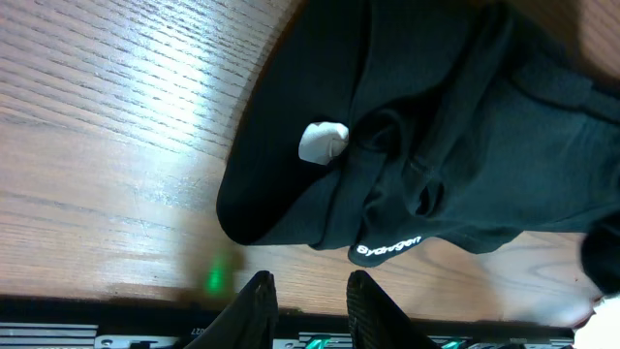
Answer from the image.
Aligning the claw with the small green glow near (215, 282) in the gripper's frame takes 9.0 centimetres to the left and 14.7 centimetres down.
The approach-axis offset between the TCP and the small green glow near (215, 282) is 14.8 centimetres.
